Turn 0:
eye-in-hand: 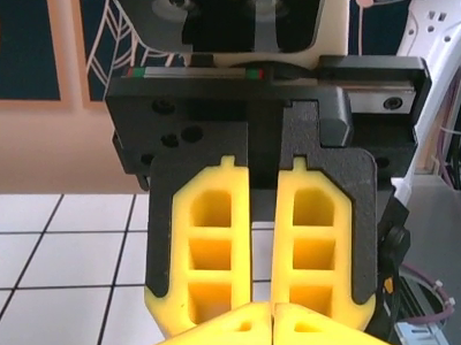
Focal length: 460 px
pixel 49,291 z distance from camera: 49 cm.
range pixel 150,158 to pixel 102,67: 55 cm.
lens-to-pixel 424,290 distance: 49 cm.
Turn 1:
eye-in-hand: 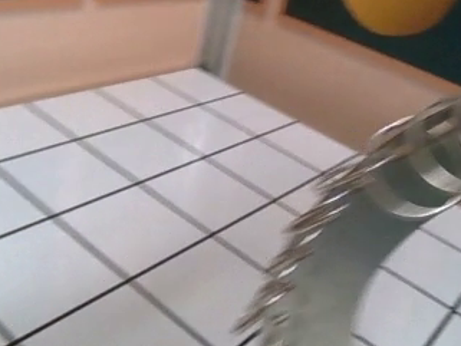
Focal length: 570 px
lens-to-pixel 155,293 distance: 44 cm.
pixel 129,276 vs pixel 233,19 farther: Pixel 233,19.
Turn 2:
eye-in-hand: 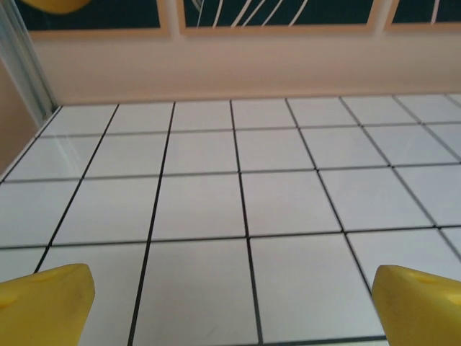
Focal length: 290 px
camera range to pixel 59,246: 28 cm.
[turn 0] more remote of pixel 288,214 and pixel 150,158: Pixel 150,158.
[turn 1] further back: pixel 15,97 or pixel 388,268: Pixel 15,97.
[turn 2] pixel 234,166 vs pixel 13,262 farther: Pixel 234,166.
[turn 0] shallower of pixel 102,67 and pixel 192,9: Pixel 192,9.
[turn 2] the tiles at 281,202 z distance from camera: 32 cm.
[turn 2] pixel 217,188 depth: 34 cm.
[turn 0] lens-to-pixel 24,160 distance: 72 cm.
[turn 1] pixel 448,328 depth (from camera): 48 cm.
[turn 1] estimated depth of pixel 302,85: 85 cm.
